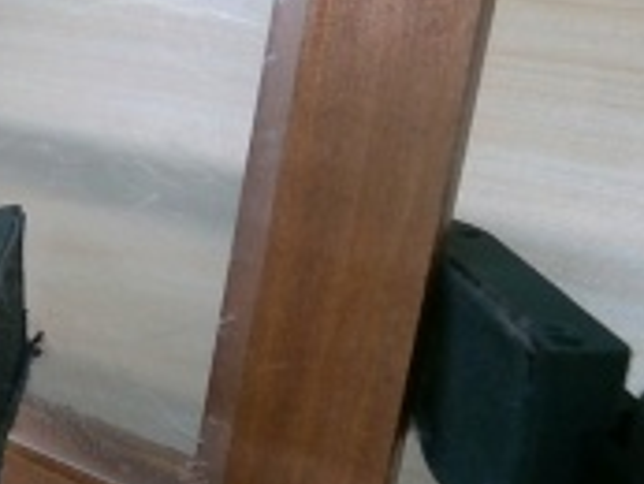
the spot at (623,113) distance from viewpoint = 190 mm
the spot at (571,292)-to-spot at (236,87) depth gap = 38 mm
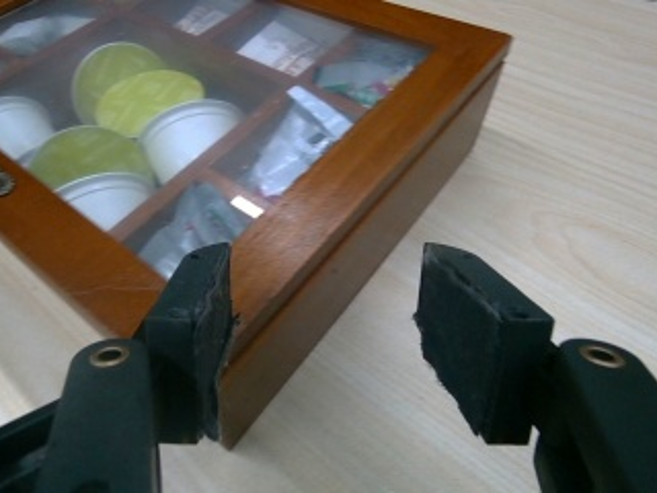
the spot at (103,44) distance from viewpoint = 219 mm
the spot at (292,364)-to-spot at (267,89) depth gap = 30 mm
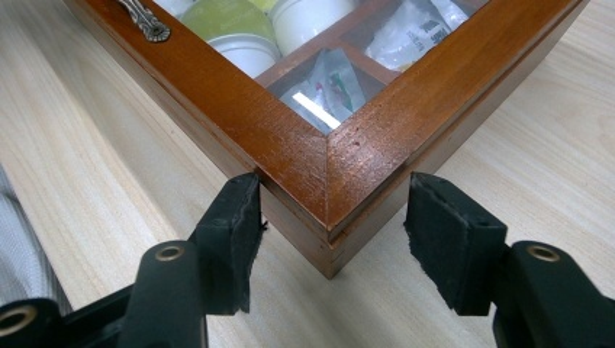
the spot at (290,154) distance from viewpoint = 81 mm
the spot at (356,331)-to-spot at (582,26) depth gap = 81 mm
